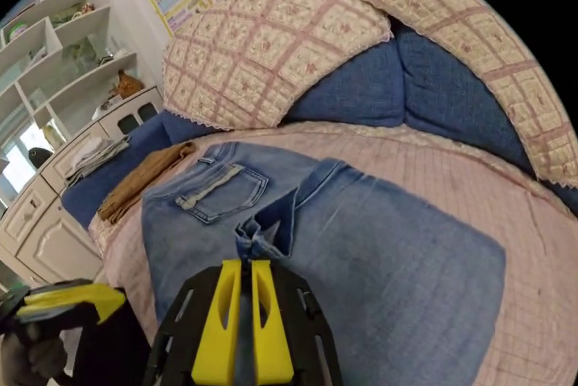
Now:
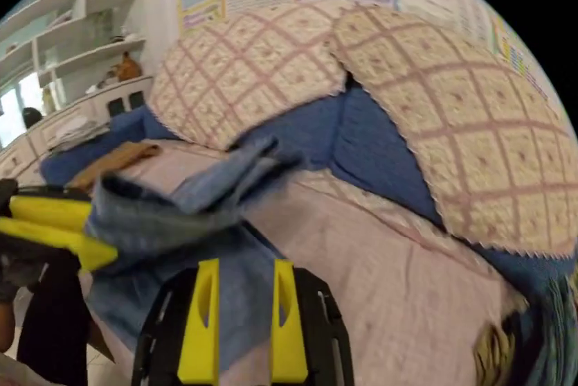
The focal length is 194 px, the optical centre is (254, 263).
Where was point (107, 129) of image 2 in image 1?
[126, 145]
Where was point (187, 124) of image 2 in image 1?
[220, 110]
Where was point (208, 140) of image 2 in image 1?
[252, 119]
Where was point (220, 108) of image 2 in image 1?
[259, 78]
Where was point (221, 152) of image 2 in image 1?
[272, 128]
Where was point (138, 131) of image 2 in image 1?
[160, 139]
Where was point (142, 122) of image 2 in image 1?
[163, 128]
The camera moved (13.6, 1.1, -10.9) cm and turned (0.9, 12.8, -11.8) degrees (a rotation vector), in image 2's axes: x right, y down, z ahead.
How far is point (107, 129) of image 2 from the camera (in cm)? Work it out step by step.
Match in image 1: (126, 145)
Lens distortion: too large to triangulate
Estimated depth ≈ 67.7 cm
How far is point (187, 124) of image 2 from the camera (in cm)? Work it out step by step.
Match in image 1: (220, 110)
Lens distortion: too large to triangulate
Estimated depth ≈ 60.8 cm
